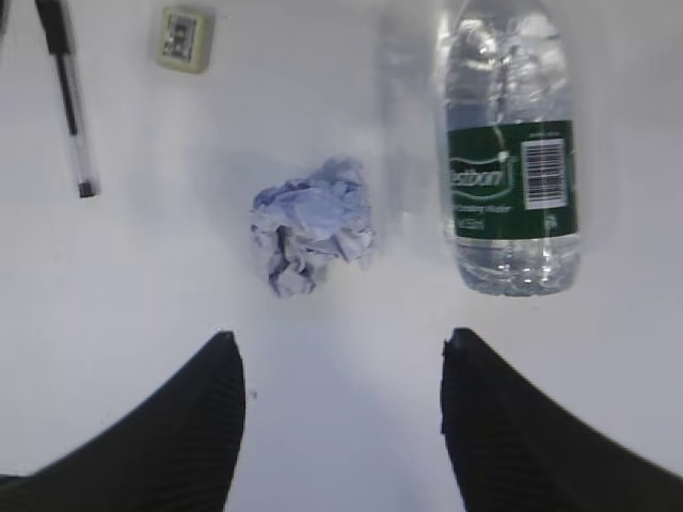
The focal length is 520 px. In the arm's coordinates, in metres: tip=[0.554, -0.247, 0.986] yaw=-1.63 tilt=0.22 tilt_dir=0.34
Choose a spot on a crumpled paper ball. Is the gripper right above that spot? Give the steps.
Crumpled paper ball: at (312, 224)
Spot straight below the gripper: (358, 226)
Offset right in the image ~ -0.020 m
Offset up in the image ~ 0.004 m
Image right, in the arm's axes = (cos(yaw), sin(yaw)) = (cos(-1.63), sin(-1.63)) = (-0.059, -0.998)
Image up, in the arm's axes = (-sin(yaw), cos(yaw)) = (0.998, -0.059)
Move = offset right * image right + offset up * image up = -0.020 * (-0.059, -0.998) + 0.004 * (0.998, -0.059) = (0.005, 0.020) m
Goal = tip + move = (0.554, -0.247) + (0.005, 0.020) = (0.559, -0.227) m
Distance to move = sqrt(0.005**2 + 0.020**2) = 0.021 m
Lined up (within 0.02 m)? 0.021 >= 0.02, so no
